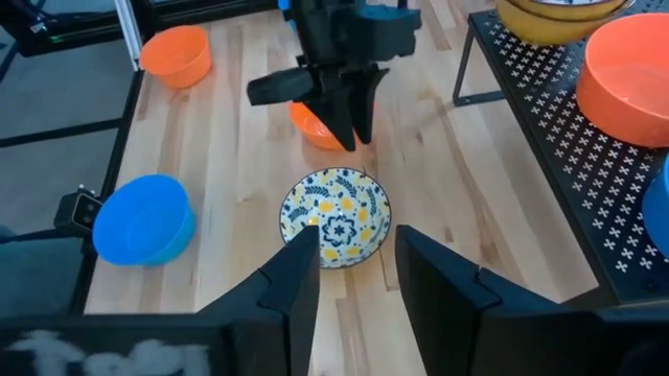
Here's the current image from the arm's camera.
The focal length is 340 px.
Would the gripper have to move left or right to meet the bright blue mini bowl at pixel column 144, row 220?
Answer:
left
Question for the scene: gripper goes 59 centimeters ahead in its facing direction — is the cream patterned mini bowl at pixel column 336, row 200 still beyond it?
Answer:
no
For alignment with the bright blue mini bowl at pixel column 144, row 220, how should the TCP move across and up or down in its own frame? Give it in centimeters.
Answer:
26.2 centimeters to the left / 14.6 centimeters down
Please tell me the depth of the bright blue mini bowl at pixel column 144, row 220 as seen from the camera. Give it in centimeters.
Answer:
45.2 centimeters
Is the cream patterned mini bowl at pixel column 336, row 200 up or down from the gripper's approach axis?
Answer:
down
